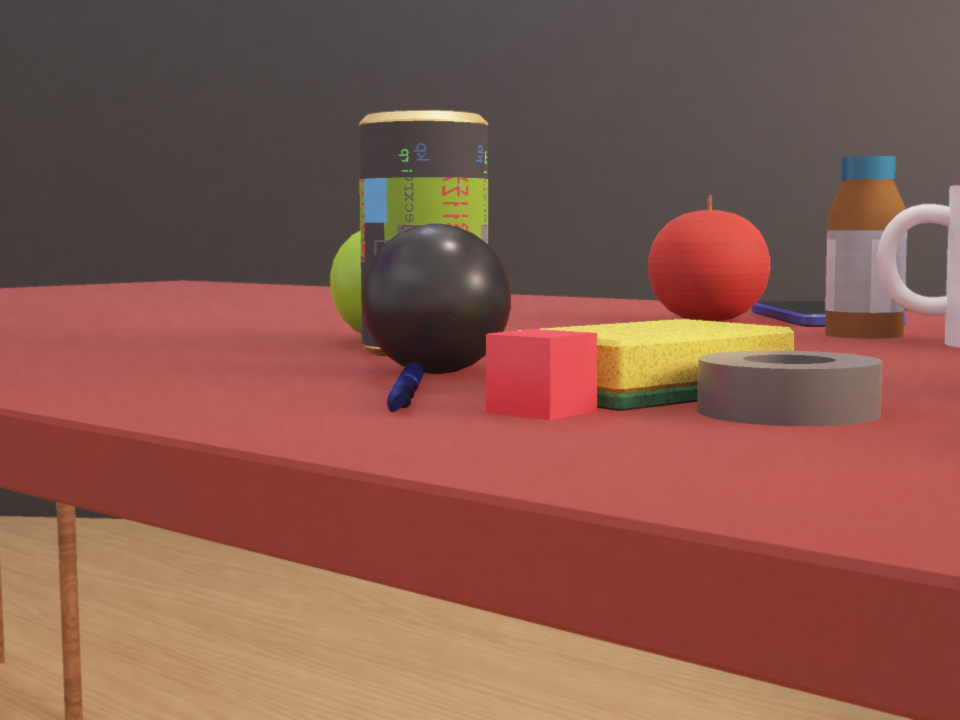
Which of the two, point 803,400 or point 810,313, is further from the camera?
point 810,313

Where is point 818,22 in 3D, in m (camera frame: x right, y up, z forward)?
(0.845, 0.843, 3.248)

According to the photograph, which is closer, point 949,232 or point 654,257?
point 949,232

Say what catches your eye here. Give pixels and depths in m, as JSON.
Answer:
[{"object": "mug", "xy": [894, 278], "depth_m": 0.716}]

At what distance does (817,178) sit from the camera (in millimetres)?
3288

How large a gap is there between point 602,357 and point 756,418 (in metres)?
0.06

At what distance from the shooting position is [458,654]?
245.2 cm

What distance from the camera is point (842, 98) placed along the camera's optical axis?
128.37 inches

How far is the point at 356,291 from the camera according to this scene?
71.7 centimetres

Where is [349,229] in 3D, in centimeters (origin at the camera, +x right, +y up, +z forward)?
(-34.5, 34.5, 343.9)

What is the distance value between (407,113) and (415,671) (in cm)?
185.4

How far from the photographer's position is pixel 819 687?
0.26 meters

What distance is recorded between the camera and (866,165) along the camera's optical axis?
2.450 ft

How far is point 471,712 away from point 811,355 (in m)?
1.80

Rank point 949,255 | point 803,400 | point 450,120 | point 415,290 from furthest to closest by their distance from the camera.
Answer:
1. point 949,255
2. point 450,120
3. point 415,290
4. point 803,400

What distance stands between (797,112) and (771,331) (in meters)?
2.92

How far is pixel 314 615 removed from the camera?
2700mm

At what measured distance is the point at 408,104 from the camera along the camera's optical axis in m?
3.39
